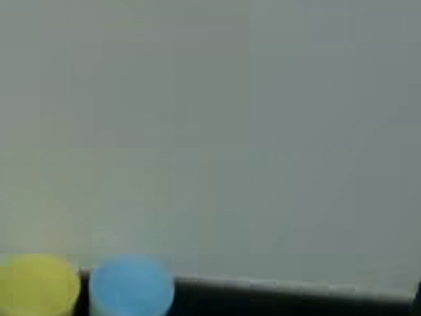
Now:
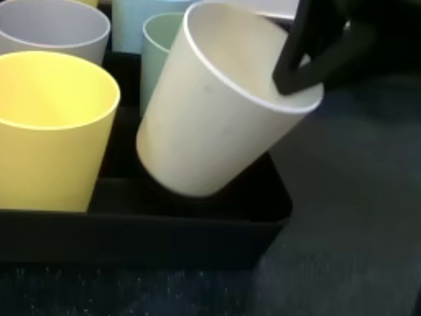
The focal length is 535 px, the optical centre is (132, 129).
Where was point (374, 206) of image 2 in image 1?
out of view
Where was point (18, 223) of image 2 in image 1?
out of view
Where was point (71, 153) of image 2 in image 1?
out of view
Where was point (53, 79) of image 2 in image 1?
out of view
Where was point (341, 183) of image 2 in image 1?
out of view
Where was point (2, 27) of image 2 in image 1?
out of view
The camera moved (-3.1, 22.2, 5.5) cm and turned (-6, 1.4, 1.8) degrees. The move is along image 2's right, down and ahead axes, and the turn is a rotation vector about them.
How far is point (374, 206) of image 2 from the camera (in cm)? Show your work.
Match in image 1: out of view, so can't triangulate
Depth by eye ≈ 38.6 cm
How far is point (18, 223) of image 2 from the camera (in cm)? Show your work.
Match in image 1: out of view, so can't triangulate
Depth by eye ≈ 26.6 cm
